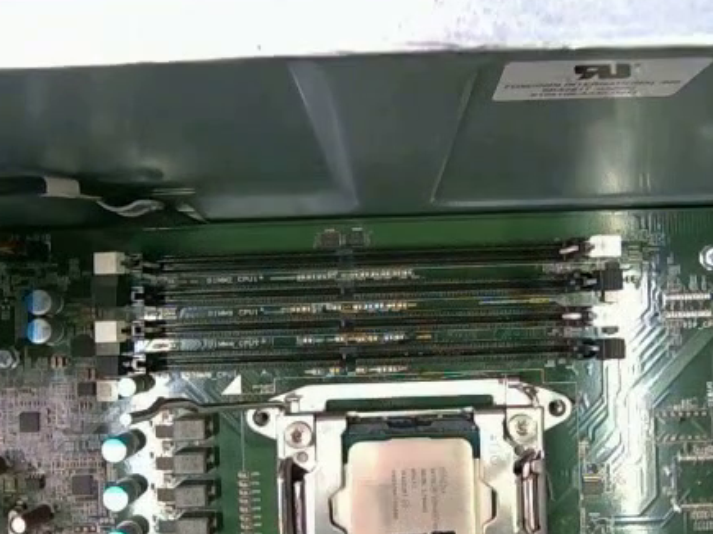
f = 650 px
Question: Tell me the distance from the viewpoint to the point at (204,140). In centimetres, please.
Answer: 13.4 cm

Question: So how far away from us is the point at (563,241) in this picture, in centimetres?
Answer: 20.4 cm

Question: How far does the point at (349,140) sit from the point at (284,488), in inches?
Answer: 4.6 in

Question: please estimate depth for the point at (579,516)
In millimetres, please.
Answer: 199 mm

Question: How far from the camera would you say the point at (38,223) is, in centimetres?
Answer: 21.0 cm

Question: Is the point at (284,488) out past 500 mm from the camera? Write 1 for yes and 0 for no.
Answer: 0

